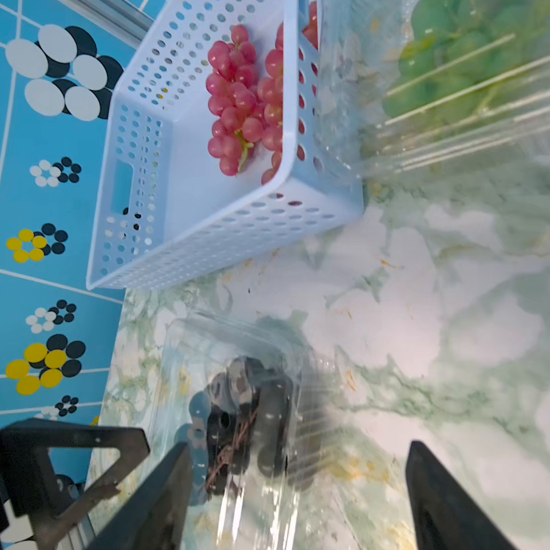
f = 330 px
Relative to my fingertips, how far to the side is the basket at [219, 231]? left by 49 mm
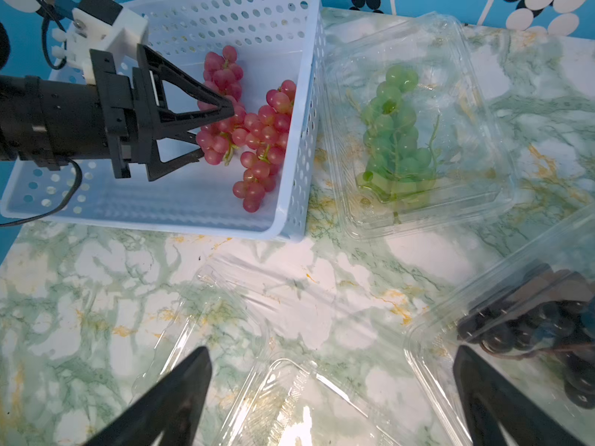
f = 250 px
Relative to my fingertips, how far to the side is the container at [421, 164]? right by 87 mm
